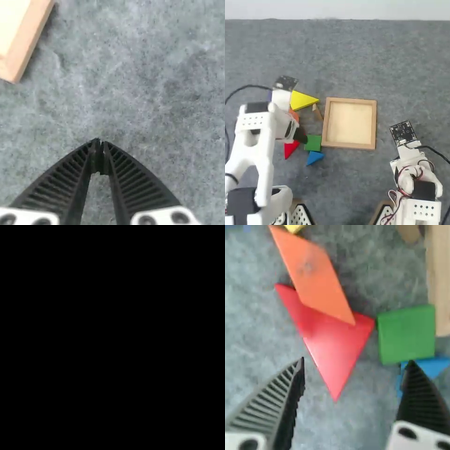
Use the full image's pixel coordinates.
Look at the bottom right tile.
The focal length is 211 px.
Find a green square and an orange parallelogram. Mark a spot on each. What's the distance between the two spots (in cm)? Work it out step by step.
Green square: at (406, 333), depth ≈ 14.0 cm
Orange parallelogram: at (314, 274), depth ≈ 12.5 cm
Offset across the image ≈ 6.9 cm
Depth offset = 14.0 − 12.5 = 1.5 cm
Distance = √(offset across the image² + depth offset²) = √(6.9² + 1.5²) = 7.1 cm
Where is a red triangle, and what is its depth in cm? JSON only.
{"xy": [333, 344], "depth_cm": 13.9}
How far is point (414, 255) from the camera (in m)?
0.131
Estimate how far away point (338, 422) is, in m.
0.176
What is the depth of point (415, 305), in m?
0.142
